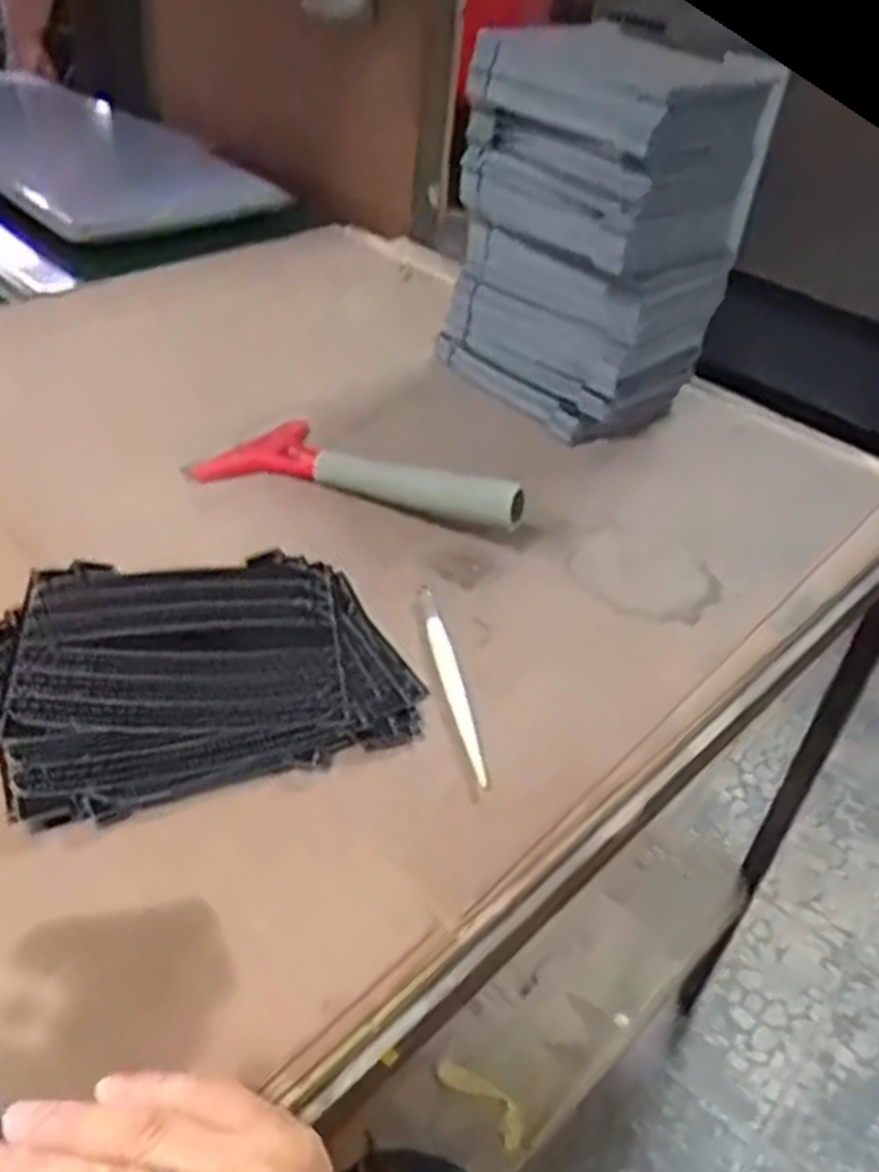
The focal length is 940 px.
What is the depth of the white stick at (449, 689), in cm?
48.9
